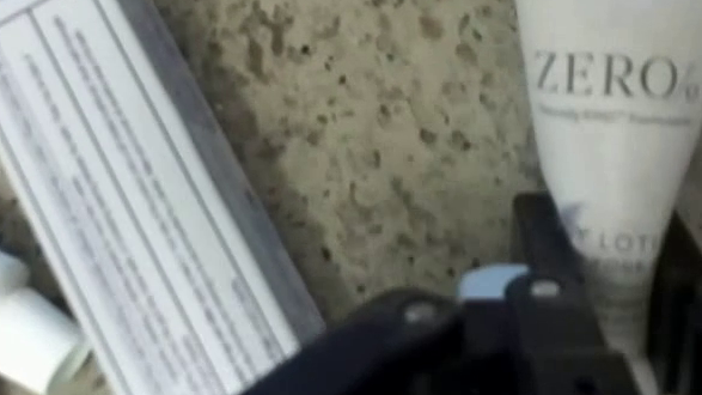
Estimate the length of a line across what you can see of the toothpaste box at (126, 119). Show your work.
Real span ≈ 4.1 cm
Endpoints: (9, 180), (195, 84)
Span in pixels = √((195 - 9)² + (180 - 84)²) = 209 px
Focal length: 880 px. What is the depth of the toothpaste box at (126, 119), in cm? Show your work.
Distance = focal length · real span / span in pixels = 880 · 4.1 / 209 = 17.3 cm
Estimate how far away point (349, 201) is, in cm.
19.5
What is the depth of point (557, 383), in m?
0.10
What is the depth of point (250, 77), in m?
0.20
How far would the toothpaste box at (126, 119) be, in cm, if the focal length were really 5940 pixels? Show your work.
Distance = focal length · real span / span in pixels = 5940 · 4.1 / 209 = 116.5 cm
